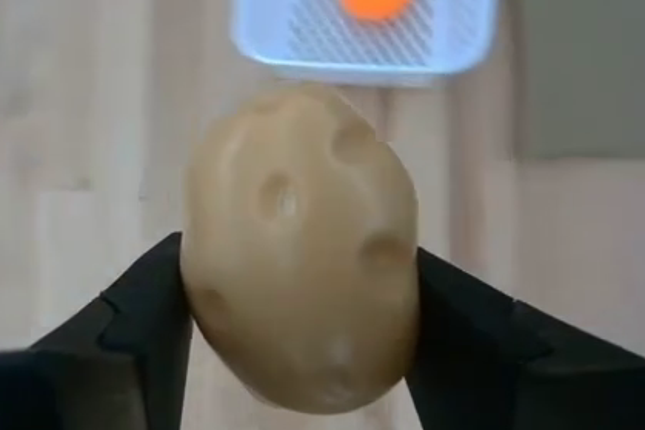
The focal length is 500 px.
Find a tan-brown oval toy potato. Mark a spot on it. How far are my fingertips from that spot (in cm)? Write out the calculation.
Where the fingertips would meet: pixel (302, 264), depth ≈ 11.0 cm
Tan-brown oval toy potato: pixel (299, 250), depth ≈ 7.7 cm
Ahead = object depth − fingertip depth = 7.7 − 11.0 = -3.3 cm
Right of the fingertips ≈ -0.4 cm
Down from the fingertips ≈ -0.8 cm
Distance = √(ahead² + right² + down²) = √((-3.3)² + (-0.4)² + (-0.8)²) = 3.4 cm
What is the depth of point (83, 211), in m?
0.412
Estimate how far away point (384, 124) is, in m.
0.374
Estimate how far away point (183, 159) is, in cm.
40.0
